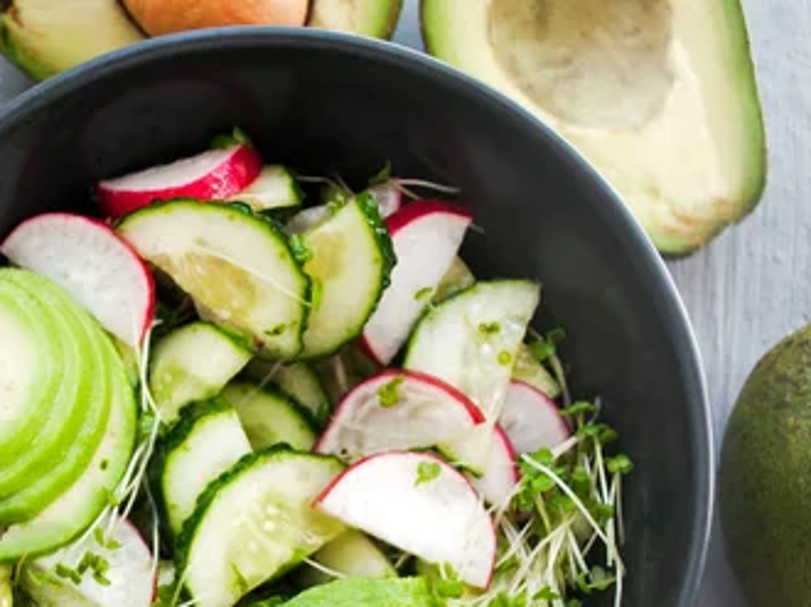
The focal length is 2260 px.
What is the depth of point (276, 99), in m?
0.459
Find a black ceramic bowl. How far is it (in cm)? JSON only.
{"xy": [301, 133], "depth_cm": 46.9}
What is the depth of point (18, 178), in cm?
45.5
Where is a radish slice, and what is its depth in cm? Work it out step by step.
Location: (416, 512)
Endpoints: (340, 475), (495, 549)
Size in pixels = √((495 − 340)² + (549 − 475)²) = 172 px
Physical size ≈ 3.4 cm
Distance = focal length × physical size ÷ size in pixels = 2260 × 3.4 ÷ 172 = 44.7 cm
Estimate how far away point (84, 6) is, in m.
0.474
